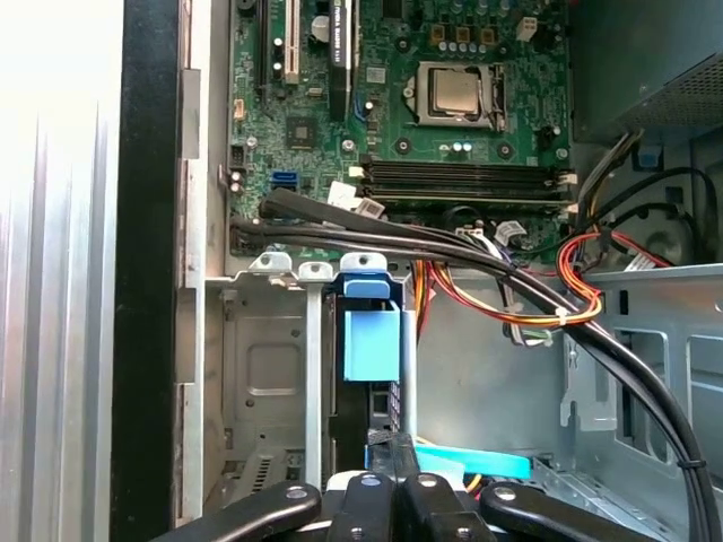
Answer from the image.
Report the depth value at point <698, 381>. I need it in inches. Round it. Tell me briefly. -> About 9 inches.
Report the depth value at point <651, 223>. I need it in inches. Round it. Tell me briefly. -> About 13 inches.
Report the depth value at point <232, 130>. I need it in inches. Round it. Tell me briefly. -> About 12 inches.
Report the depth value at point <9, 218>. I need it in inches. Round it. Tell me briefly. -> About 12 inches.
